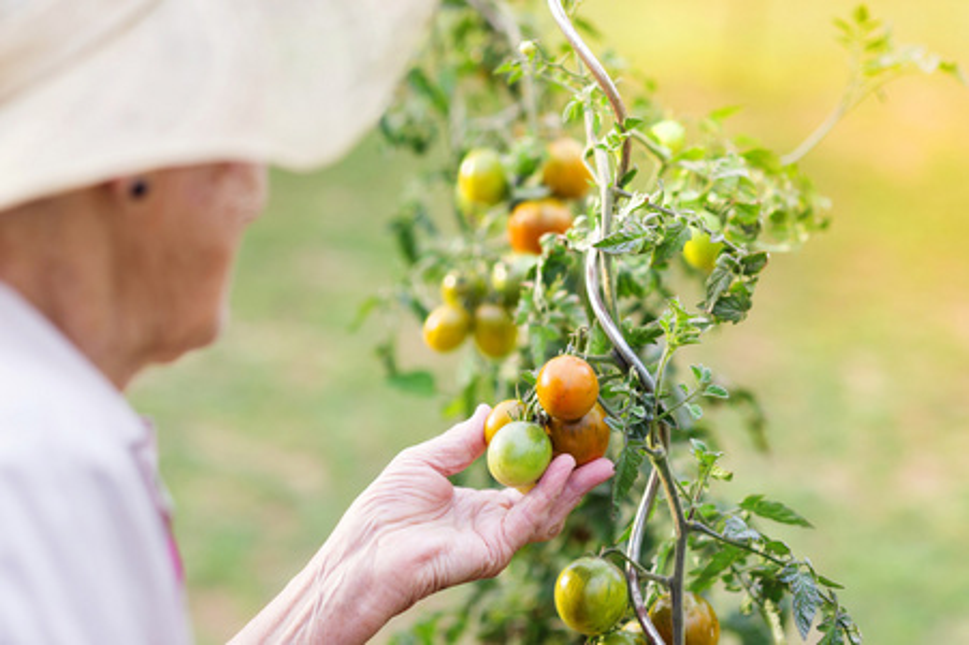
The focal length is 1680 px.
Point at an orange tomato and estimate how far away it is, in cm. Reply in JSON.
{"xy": [536, 224], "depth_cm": 117.1}
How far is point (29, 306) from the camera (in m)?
0.90
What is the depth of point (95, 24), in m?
0.85
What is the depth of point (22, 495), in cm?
83.2
